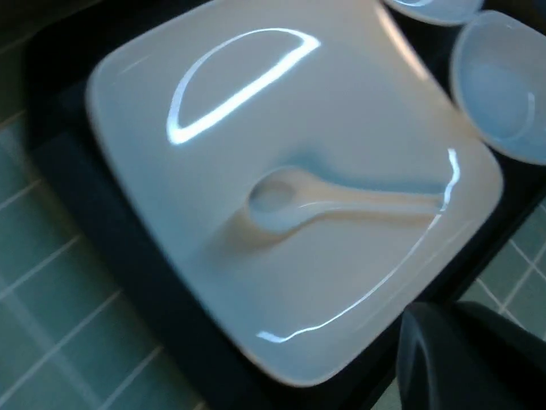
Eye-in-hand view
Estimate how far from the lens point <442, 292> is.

0.362 metres.

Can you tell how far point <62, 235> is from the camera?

0.284 metres.

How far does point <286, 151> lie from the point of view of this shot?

0.354 metres.

